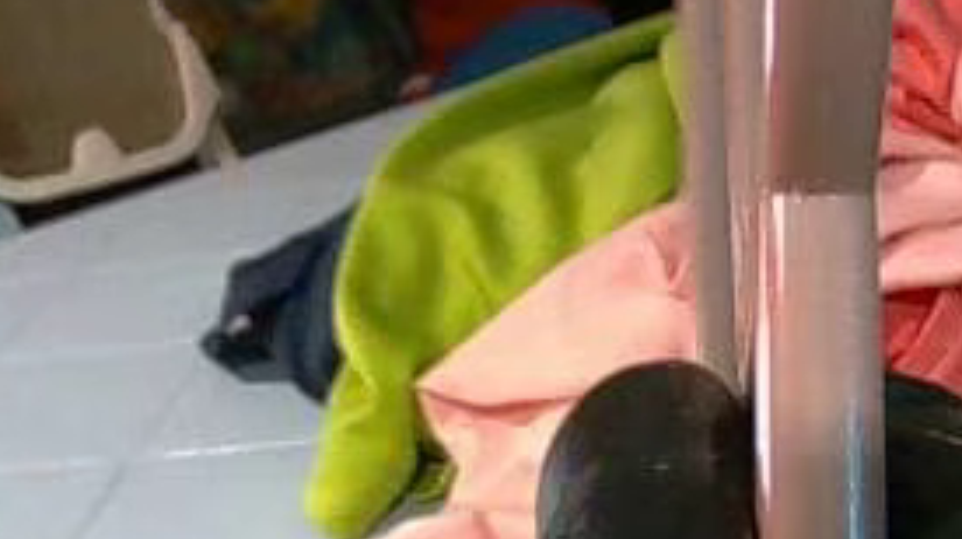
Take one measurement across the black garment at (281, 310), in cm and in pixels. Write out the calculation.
True size ≈ 5.9 cm
Edge pixels: (262, 380), (304, 232)
Apparent size = √((304 − 262)² + (380 − 232)²) = 154 px
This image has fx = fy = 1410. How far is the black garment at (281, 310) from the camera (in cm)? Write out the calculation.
Distance = focal length × true size ÷ apparent size = 1410 × 5.9 ÷ 154 = 54.0 cm
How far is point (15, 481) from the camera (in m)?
0.481
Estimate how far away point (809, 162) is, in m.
0.072
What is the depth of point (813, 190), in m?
0.073
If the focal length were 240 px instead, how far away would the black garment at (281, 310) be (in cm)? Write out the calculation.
Distance = focal length × true size ÷ apparent size = 240 × 5.9 ÷ 154 = 9.2 cm
